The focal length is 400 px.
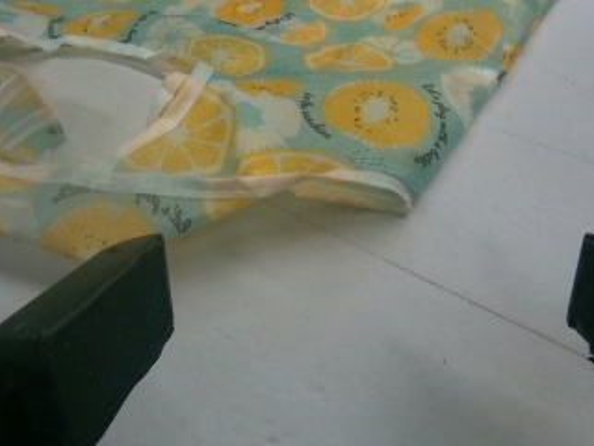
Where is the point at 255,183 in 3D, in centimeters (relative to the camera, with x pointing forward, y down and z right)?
(13.5, -1.3, -1.3)

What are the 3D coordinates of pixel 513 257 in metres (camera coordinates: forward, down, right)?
(0.154, 0.014, 0.087)

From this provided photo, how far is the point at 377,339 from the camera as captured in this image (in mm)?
141

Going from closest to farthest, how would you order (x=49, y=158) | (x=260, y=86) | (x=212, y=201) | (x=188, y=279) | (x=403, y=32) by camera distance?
(x=212, y=201), (x=188, y=279), (x=260, y=86), (x=49, y=158), (x=403, y=32)

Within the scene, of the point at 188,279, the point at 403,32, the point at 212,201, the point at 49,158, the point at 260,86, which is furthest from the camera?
the point at 403,32

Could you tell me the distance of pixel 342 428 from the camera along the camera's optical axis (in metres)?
0.127

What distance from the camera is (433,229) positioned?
0.165m

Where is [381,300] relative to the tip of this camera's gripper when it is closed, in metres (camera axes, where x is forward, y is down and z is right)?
(0.038, 0.020, 0.013)

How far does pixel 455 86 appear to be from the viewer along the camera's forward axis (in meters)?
0.200

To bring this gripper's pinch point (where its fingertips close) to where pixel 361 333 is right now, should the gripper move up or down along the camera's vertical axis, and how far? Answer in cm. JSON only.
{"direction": "down", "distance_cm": 3.1}

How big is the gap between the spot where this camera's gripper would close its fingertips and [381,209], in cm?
5.8

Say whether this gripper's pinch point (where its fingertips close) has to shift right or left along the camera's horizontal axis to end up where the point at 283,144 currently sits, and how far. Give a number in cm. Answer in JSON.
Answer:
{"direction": "left", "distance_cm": 2.4}

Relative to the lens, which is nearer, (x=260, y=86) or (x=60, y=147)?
(x=260, y=86)

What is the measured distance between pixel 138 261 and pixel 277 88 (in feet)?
0.417

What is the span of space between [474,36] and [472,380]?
195mm

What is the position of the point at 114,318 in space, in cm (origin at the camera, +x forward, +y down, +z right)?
(7.2, 1.6, -3.1)

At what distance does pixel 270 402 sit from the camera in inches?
5.26

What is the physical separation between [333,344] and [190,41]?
188mm

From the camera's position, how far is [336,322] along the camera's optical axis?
0.146 metres

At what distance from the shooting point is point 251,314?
15.1 centimetres

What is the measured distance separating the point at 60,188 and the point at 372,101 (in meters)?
0.127

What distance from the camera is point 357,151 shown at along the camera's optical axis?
160mm

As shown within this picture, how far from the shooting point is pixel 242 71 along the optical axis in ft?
0.684

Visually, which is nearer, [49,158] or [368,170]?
[368,170]

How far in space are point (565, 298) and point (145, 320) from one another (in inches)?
5.66

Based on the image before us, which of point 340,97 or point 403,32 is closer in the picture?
point 340,97

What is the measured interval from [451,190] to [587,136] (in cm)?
8.1
